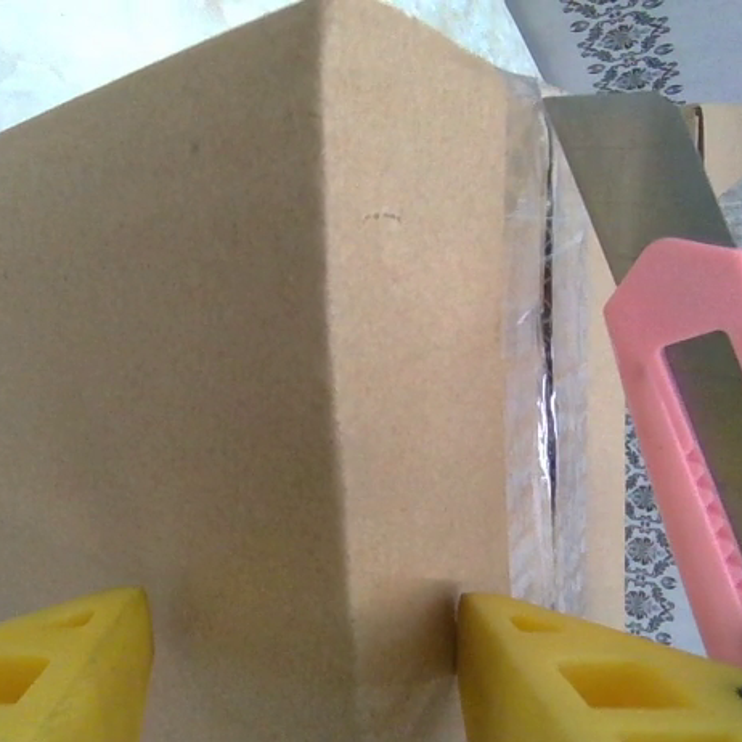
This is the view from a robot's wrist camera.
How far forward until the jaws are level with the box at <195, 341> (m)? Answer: 0.006m or so.
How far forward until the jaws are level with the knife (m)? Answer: 0.020m or so.
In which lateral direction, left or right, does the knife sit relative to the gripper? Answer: Right, I think.
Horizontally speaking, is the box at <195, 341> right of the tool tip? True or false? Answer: False.
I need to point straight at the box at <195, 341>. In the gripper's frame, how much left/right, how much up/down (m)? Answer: It's 0.014m left and 0.042m up in the gripper's frame.
